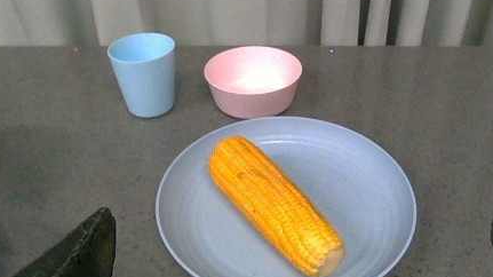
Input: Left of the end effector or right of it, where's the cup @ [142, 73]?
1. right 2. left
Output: 2
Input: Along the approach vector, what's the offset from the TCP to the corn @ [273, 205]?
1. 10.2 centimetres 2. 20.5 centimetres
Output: 2
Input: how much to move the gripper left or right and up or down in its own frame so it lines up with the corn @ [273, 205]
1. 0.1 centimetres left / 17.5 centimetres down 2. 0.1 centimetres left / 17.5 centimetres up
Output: 1
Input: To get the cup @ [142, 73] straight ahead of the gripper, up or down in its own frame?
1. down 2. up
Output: 1
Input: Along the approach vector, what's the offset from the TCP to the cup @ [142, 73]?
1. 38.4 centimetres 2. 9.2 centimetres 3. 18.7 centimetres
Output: 1
